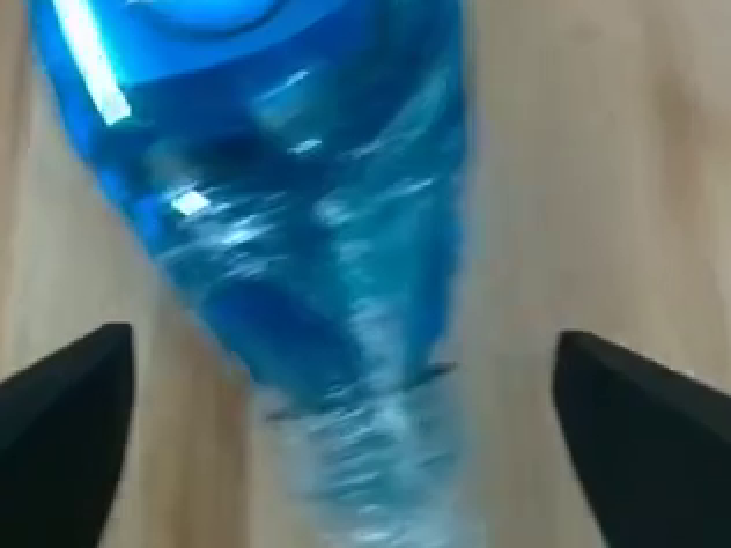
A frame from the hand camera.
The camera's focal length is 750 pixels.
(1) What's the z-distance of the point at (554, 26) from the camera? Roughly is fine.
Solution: 172 mm
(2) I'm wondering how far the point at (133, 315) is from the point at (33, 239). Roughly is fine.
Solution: 23 mm
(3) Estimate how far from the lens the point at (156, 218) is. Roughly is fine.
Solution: 107 mm
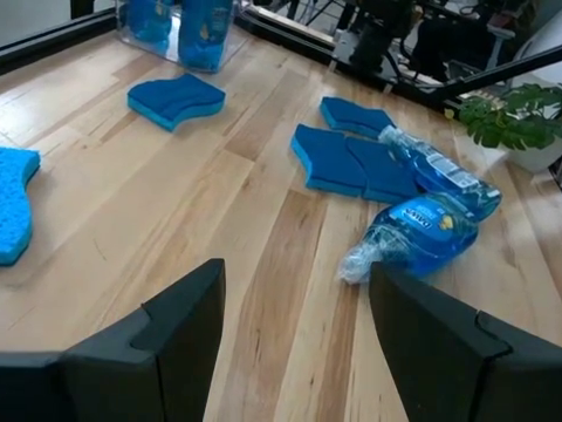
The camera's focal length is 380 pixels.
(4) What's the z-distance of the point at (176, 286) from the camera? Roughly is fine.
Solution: 84 mm
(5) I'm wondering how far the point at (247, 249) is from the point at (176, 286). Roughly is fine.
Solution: 235 mm
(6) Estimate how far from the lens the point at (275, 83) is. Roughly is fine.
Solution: 575 mm
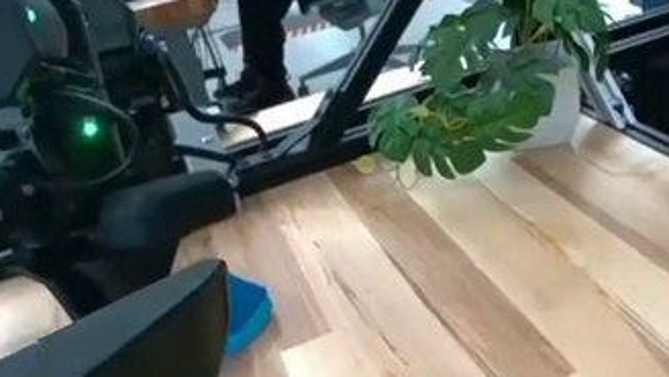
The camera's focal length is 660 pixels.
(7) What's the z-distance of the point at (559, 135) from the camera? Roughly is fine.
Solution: 517 mm
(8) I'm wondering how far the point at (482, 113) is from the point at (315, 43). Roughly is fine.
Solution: 2499 mm
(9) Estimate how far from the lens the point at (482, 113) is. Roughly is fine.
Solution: 453 mm
